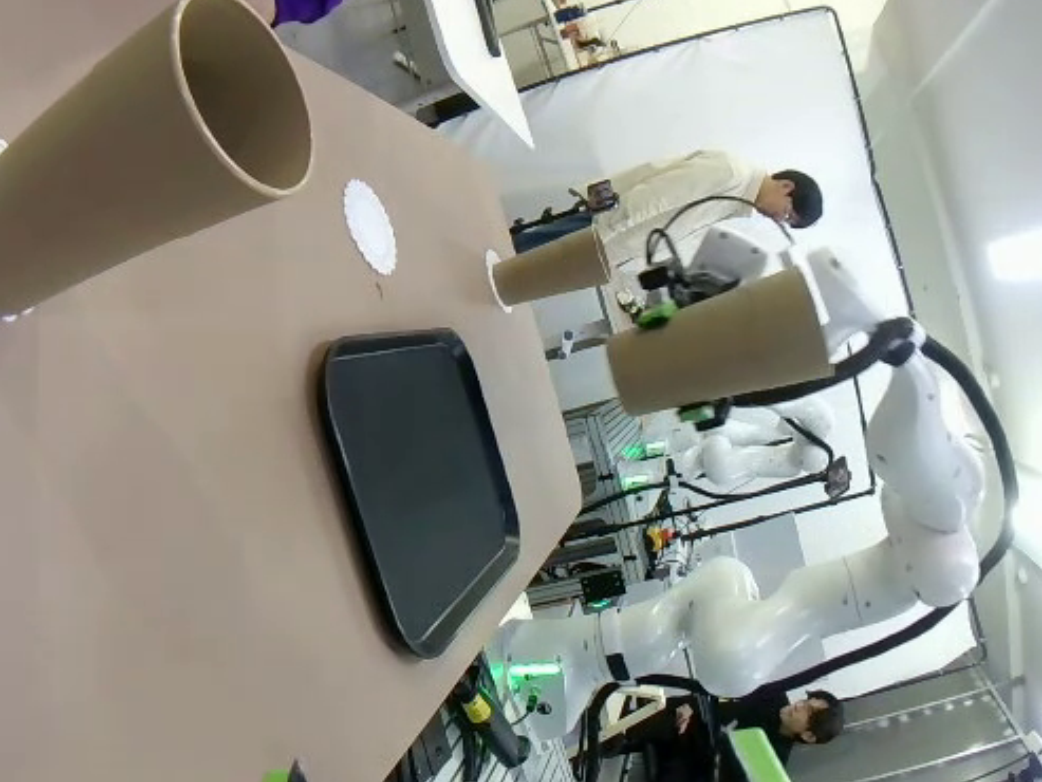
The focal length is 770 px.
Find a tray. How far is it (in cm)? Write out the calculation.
Pixel: (402, 402)
Edge pixels: (381, 334), (464, 618)
Apparent size = sqrt((464 - 381)^2 + (618 - 334)^2) = 296 px
True size ≈ 27.4 cm
Depth = focal length * true size / apparent size = 770 * 27.4 / 296 = 71.3 cm
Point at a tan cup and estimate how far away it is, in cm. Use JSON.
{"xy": [182, 132], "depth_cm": 20.3}
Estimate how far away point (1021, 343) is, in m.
3.12
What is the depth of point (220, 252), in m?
0.46
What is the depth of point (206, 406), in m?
0.41
